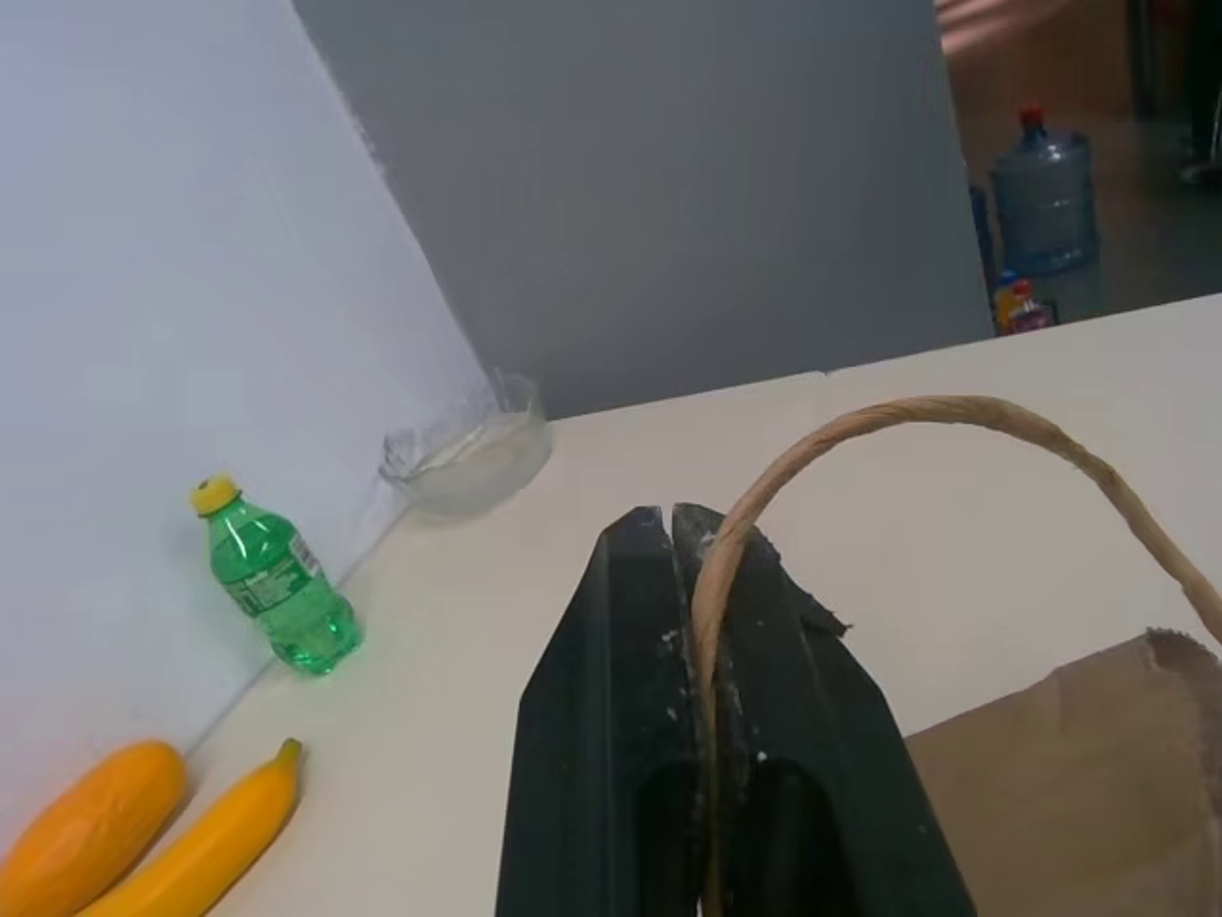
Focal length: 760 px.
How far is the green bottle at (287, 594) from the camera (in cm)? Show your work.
Actual size ≈ 16.3 cm
Endpoints: (200, 484), (339, 659)
Size in pixels = √((339 − 200)² + (659 − 484)²) = 223 px
Distance = focal length × actual size / size in pixels = 760 × 16.3 / 223 = 55.6 cm
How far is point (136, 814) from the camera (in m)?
0.448
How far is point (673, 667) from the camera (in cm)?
6.3
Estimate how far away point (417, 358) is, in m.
0.779
